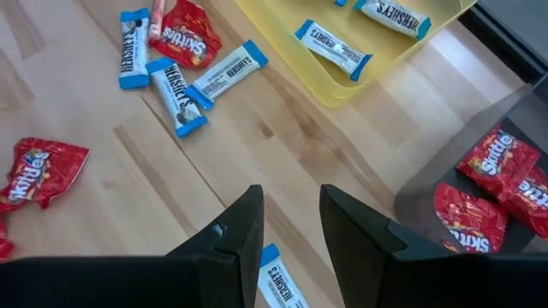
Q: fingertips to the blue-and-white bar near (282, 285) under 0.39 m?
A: Yes.
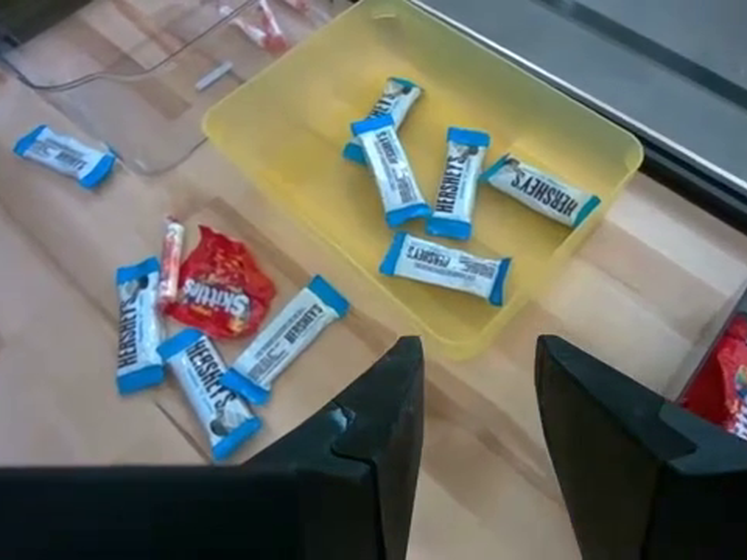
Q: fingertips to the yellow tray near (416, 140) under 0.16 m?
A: No.
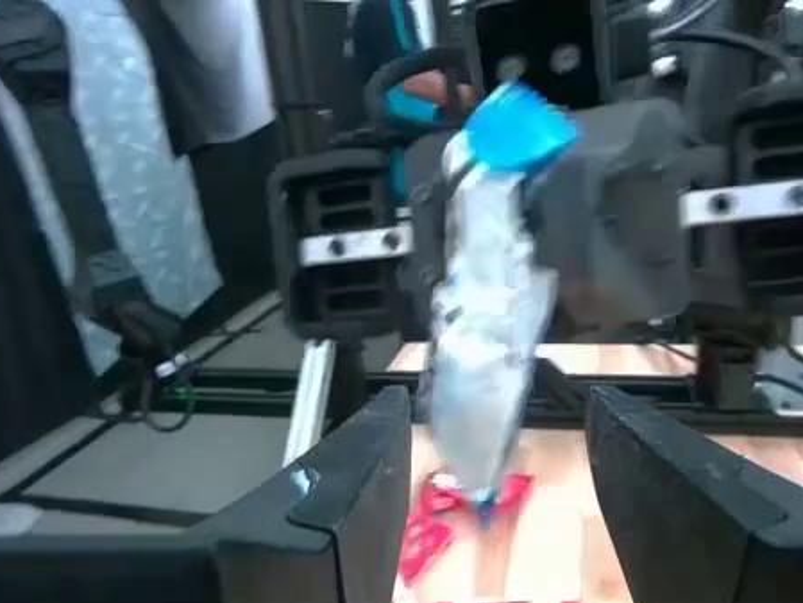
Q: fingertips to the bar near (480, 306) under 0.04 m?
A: Yes.
